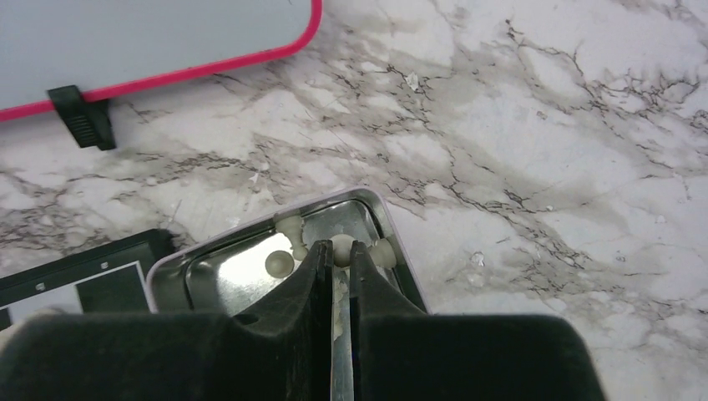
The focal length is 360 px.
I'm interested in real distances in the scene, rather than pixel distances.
If I drew a straight line from the spot at pixel (256,201) to the spot at pixel (563,47), how long would it be? Use a full sentence. The direct distance between the spot at pixel (256,201) and the spot at pixel (563,47) works out to 23.5 cm.
Estimate, in the real 3D scene, the distance from the spot at pixel (186,174) to the spot at pixel (89,149). Use a full sentence. The estimated distance from the spot at pixel (89,149) to the spot at pixel (186,174) is 5.8 cm.
camera to the spot at pixel (563,47) distance pls
Use a full sentence. The estimated depth of the spot at pixel (563,47) from the camera is 25.2 cm.
What's the range from the camera to the spot at pixel (451,116)? Use a full sentence. The estimated depth of the spot at pixel (451,116) from the camera is 23.7 cm.
quick q: the spot at pixel (73,234) under 10 cm from the cam? Write 1 for yes and 0 for no. 0
